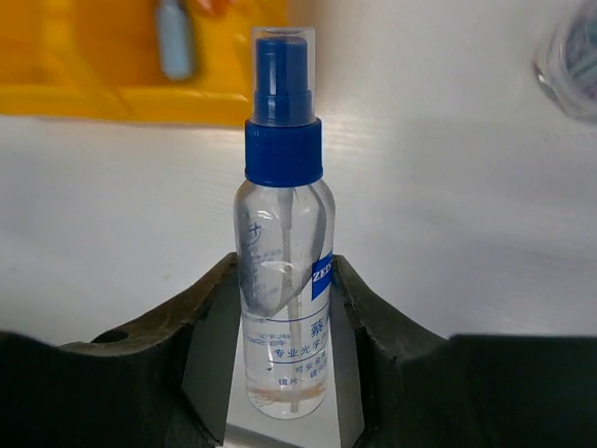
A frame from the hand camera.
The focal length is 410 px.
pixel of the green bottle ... no green bottle visible
pixel of the blue-capped spray bottle ... (284, 267)
